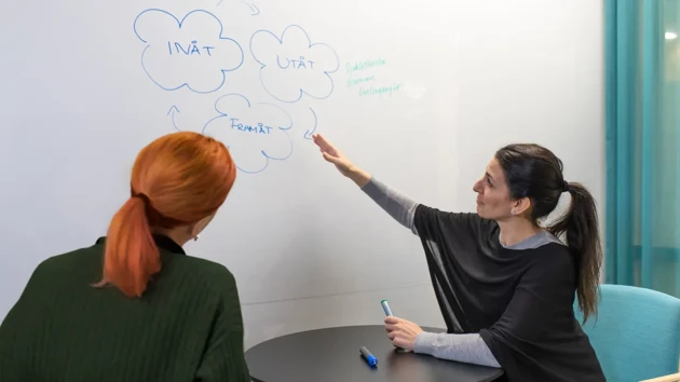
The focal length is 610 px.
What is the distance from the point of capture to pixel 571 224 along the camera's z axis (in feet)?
5.25

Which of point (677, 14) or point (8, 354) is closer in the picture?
point (8, 354)

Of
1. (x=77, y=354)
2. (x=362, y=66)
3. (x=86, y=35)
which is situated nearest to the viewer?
(x=77, y=354)

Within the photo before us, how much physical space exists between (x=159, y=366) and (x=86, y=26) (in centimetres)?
92

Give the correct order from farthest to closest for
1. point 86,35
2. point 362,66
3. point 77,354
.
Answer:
point 362,66 > point 86,35 > point 77,354

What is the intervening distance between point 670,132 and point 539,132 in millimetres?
450

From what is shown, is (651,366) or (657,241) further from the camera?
(657,241)

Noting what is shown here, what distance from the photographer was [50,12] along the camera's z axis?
1.46 meters

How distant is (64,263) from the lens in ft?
3.41

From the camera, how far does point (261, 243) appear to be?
1.74 metres

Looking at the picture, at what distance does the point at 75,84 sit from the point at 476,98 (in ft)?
4.18

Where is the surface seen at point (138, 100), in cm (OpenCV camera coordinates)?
(-51, -23, 156)

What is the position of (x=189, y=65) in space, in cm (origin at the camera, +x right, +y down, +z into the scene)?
(-40, -33, 161)

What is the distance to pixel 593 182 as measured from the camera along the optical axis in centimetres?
236

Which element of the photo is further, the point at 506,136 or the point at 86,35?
the point at 506,136

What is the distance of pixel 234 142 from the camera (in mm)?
1685

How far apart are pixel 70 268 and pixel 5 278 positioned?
544 millimetres

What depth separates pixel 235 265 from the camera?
1702mm

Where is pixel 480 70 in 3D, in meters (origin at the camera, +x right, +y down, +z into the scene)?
(0.48, -0.41, 2.10)

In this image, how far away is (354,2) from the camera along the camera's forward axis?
1.86 m

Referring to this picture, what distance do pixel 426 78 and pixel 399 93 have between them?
121mm

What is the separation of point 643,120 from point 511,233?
0.95 metres

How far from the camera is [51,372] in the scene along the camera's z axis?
981 mm
